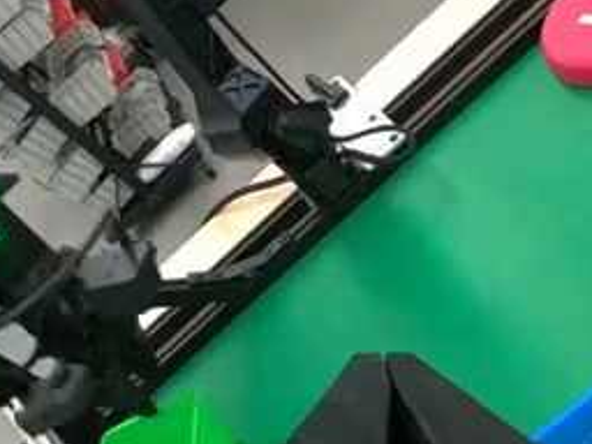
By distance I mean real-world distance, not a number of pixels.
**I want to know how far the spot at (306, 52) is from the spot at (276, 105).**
I get 2190 millimetres.

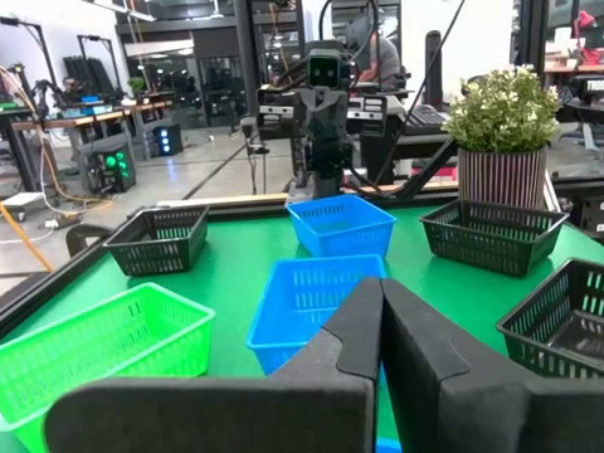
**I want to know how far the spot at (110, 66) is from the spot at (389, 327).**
I get 6279 millimetres.

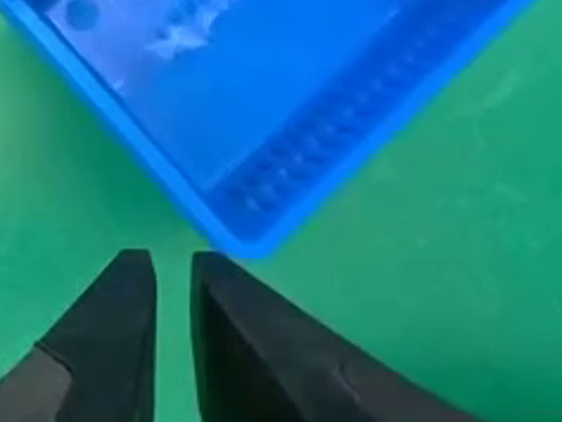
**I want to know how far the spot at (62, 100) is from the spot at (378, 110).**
I get 108 millimetres.

